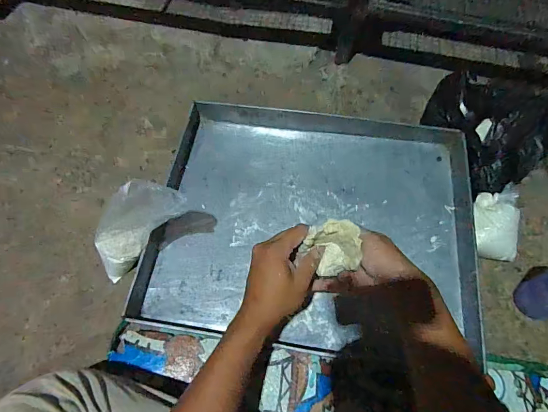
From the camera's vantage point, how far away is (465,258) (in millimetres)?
566

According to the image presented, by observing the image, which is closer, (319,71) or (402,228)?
(402,228)

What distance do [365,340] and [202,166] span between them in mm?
408

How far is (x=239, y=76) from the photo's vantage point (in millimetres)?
772

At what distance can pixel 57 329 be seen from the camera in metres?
0.533

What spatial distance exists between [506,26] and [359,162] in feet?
1.567

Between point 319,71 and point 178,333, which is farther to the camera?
point 319,71

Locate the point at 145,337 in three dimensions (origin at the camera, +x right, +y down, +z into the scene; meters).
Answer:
(-0.187, 0.192, 0.507)

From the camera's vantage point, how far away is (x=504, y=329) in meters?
0.539

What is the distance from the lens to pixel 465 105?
65.3 centimetres

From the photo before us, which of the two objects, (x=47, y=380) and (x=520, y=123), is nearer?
(x=47, y=380)

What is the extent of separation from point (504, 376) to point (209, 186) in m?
0.552

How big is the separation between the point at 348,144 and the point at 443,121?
0.180 m

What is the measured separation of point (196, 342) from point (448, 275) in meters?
0.411

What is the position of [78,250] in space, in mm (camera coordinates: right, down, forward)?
(-330, 75, 588)

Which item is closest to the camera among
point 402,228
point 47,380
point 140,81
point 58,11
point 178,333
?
point 47,380

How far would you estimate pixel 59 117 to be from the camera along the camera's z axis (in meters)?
0.722

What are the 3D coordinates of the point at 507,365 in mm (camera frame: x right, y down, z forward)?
(347, 236, 516)

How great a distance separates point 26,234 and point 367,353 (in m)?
0.606

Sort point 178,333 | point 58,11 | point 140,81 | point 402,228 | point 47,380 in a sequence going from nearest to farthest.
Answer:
point 47,380 < point 178,333 < point 402,228 < point 140,81 < point 58,11

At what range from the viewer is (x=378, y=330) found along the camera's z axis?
1.696 feet

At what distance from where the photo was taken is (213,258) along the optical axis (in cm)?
58.4

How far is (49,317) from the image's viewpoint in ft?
1.770
